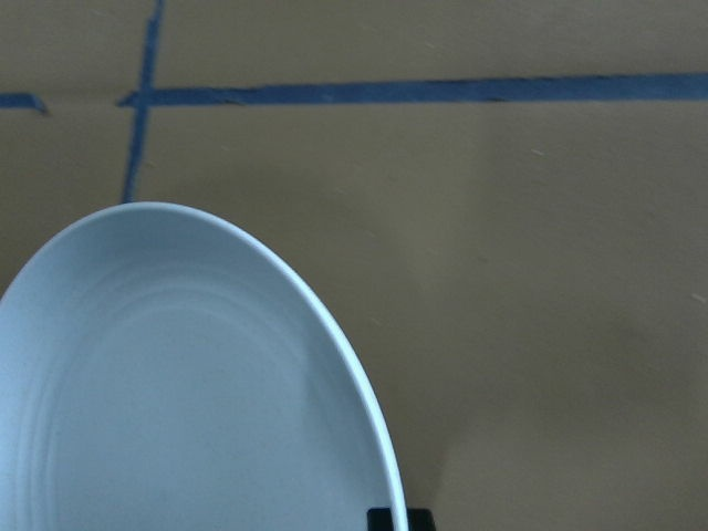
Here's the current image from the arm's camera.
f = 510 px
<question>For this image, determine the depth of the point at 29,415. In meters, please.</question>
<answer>Estimated at 0.234m.</answer>
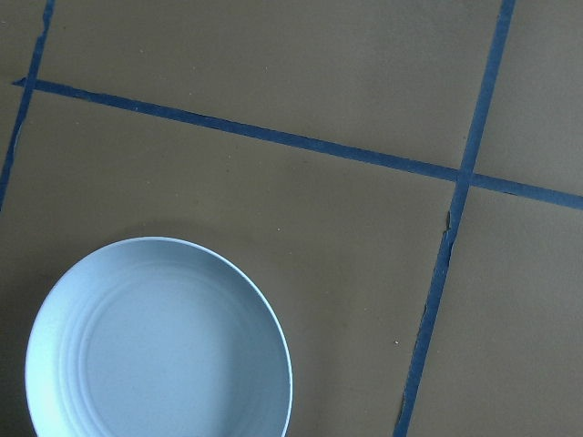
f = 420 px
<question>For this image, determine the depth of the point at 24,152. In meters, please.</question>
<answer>Estimated at 0.397m.</answer>
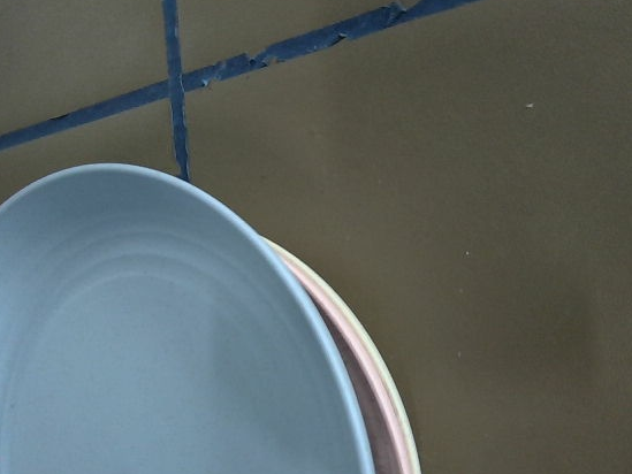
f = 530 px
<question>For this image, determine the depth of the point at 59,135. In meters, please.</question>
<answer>Estimated at 0.333m.</answer>
